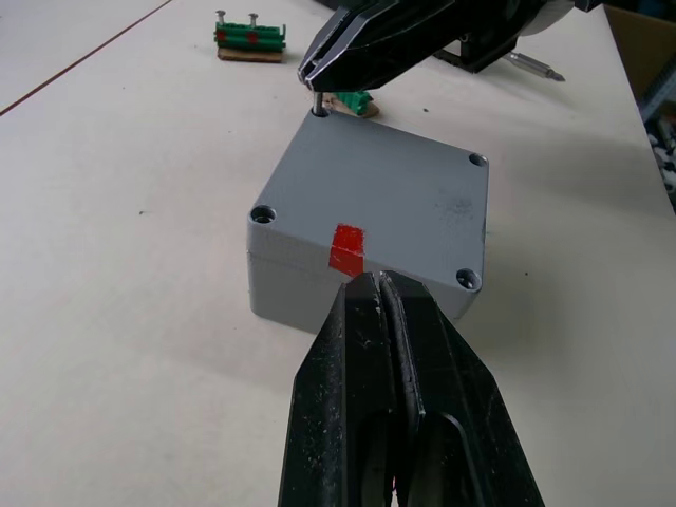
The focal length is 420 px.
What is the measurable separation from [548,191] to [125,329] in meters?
0.242

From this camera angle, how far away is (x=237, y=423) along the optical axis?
0.147 m

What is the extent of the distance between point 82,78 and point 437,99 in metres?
0.234

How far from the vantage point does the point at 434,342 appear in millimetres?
68

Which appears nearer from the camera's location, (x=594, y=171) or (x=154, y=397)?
(x=154, y=397)

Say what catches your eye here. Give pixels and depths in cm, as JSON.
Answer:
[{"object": "lid", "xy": [386, 201], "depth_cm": 14.7}]

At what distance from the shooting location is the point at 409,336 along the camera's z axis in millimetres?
69

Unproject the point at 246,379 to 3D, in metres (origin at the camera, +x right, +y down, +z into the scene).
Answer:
(-0.035, 0.048, 0.157)

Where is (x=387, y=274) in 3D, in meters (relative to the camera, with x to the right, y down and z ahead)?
(0.011, 0.005, 0.093)

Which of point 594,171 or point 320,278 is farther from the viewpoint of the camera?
point 594,171

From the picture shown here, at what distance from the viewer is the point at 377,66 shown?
15.9 cm

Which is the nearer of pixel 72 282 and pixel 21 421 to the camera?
pixel 21 421

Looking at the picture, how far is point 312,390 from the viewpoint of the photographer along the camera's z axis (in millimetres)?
63

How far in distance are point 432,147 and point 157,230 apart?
129 millimetres

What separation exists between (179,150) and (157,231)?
2.29 inches

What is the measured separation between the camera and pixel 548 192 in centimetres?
25.4

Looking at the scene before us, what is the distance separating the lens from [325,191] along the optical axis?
146 millimetres

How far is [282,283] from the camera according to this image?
0.492 feet
